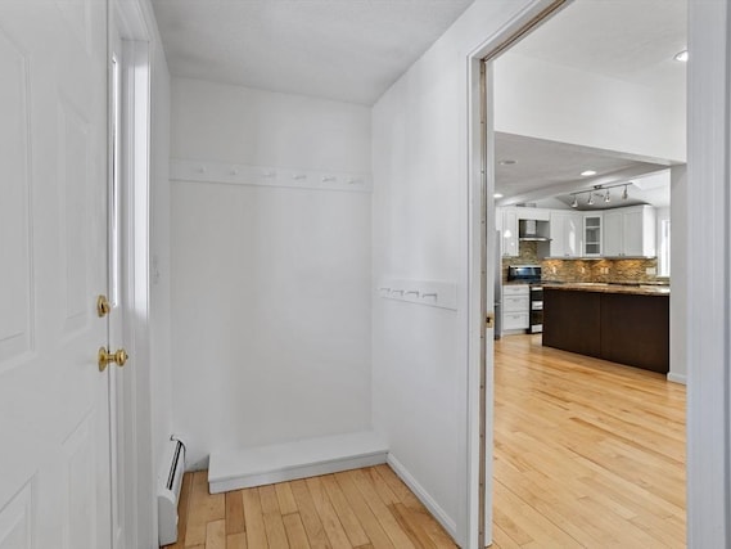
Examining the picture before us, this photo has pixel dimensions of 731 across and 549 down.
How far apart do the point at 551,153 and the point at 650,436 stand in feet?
7.82

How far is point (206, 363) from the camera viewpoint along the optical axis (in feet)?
8.54

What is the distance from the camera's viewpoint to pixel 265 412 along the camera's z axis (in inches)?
107

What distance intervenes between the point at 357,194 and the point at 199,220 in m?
1.03

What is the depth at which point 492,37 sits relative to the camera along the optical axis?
1.64 metres

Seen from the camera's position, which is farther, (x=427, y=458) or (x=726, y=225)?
(x=427, y=458)

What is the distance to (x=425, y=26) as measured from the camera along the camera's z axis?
1.95 metres

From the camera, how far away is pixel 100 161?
1.14 meters

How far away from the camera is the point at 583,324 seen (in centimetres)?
573

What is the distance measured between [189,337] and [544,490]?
2202 mm

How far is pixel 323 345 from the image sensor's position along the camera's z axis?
286cm

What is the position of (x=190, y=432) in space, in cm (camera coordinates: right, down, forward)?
(-105, 95, 257)

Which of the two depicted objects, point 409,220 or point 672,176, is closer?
point 409,220

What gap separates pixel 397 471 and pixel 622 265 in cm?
766

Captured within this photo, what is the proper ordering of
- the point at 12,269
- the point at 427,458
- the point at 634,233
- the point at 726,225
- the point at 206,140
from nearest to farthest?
the point at 12,269
the point at 726,225
the point at 427,458
the point at 206,140
the point at 634,233

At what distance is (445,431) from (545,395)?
2375 mm

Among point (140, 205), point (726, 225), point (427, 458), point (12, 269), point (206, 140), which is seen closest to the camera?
point (12, 269)

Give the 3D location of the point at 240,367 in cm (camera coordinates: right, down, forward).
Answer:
(-78, 58, 268)

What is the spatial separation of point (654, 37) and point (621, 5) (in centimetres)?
51

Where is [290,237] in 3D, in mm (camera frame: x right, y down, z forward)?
(-484, -242, 2764)

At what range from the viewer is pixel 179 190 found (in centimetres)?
250

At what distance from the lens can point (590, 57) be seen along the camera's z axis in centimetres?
270
